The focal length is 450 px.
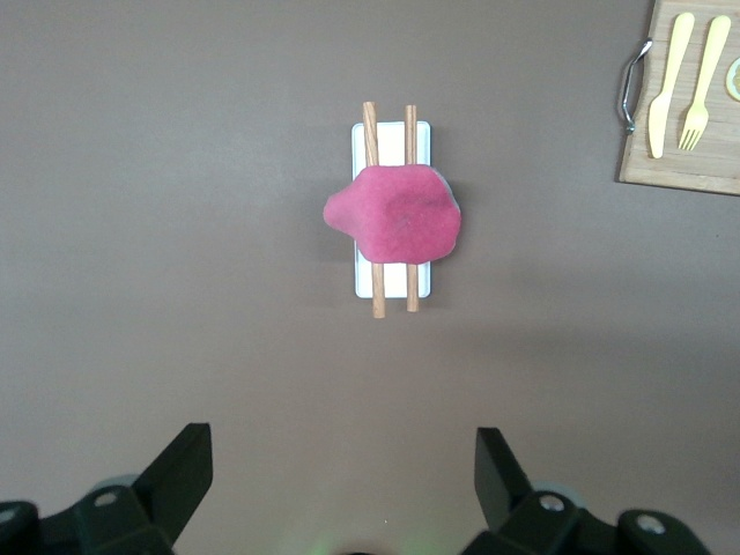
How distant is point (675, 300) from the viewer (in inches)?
24.56

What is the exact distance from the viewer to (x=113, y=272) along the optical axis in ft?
2.215

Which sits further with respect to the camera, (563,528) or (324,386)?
(324,386)

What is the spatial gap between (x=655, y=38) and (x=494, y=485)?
0.659m

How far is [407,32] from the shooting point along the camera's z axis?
59.6 centimetres

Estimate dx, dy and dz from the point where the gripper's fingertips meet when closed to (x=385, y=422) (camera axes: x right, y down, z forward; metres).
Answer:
(0.028, 0.151, 0.518)

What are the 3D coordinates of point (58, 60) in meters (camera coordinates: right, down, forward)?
(-0.448, -0.315, 0.632)

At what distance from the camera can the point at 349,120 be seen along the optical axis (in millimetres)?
619

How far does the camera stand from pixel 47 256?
26.71 inches

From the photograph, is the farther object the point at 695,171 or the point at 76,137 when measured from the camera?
the point at 76,137

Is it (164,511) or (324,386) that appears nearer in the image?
(164,511)

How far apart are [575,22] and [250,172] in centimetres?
47.9

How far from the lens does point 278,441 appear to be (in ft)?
2.294

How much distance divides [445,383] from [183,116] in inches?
21.30

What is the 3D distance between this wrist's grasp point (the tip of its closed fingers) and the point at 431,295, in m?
0.494

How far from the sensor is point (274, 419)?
694 millimetres

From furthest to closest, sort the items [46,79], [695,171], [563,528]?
[46,79], [695,171], [563,528]

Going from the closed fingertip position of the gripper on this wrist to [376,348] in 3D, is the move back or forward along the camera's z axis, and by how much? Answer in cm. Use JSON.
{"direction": "forward", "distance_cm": 50.1}

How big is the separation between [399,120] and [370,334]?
30.6 cm

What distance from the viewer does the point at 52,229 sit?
672 millimetres

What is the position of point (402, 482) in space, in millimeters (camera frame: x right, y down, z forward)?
(46, 312, 695)

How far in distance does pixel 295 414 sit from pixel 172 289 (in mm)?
266

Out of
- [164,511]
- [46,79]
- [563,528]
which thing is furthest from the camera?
[46,79]

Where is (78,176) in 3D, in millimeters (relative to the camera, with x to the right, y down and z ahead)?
(-437, -157, 656)

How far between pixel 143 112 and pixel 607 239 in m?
0.678

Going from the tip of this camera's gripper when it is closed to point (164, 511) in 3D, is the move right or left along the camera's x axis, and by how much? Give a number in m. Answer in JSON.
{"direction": "left", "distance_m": 0.045}

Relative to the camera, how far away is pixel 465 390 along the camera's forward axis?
666mm
